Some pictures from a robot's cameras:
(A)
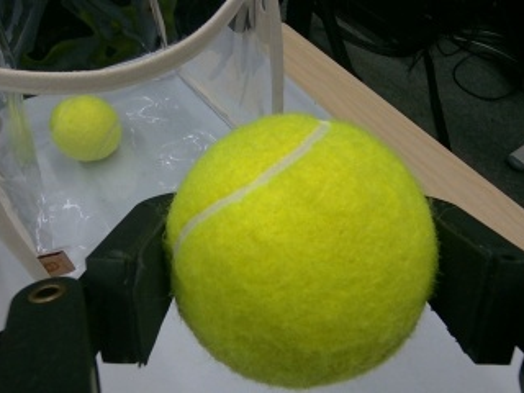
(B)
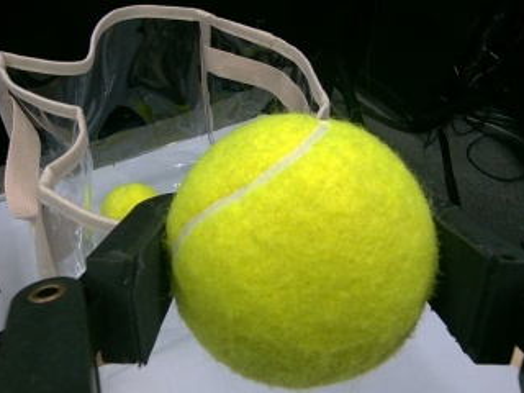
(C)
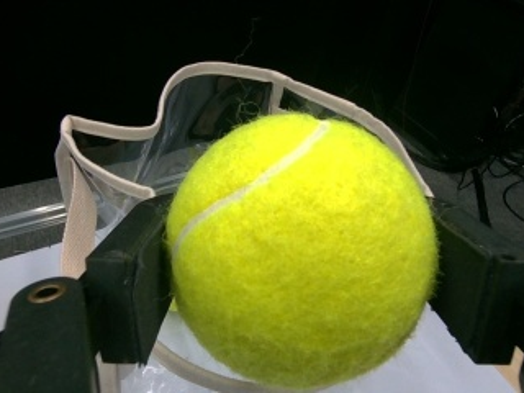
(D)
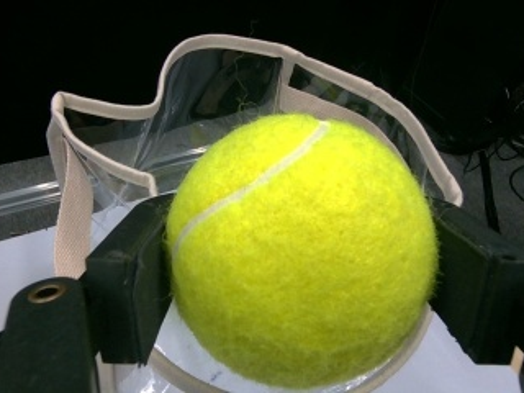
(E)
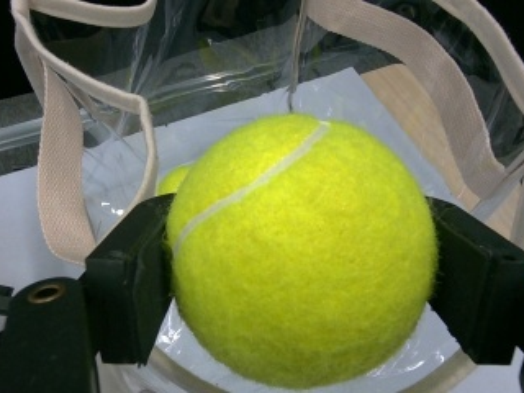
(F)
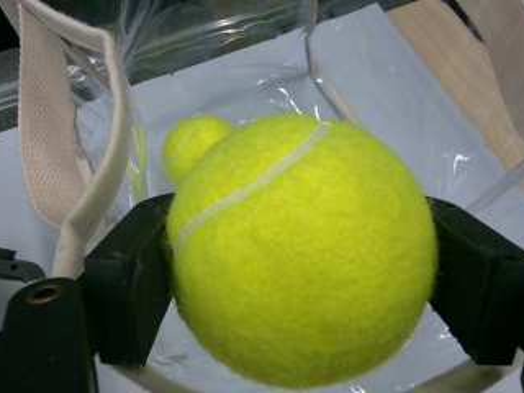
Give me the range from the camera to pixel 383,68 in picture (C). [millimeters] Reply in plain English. Roughly 1372 mm from the viewpoint.
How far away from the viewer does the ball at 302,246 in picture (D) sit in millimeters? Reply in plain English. Estimated at 66 mm.
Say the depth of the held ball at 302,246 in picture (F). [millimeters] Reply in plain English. Roughly 66 mm.
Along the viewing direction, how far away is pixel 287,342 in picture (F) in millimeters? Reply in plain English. I'd say 68 mm.
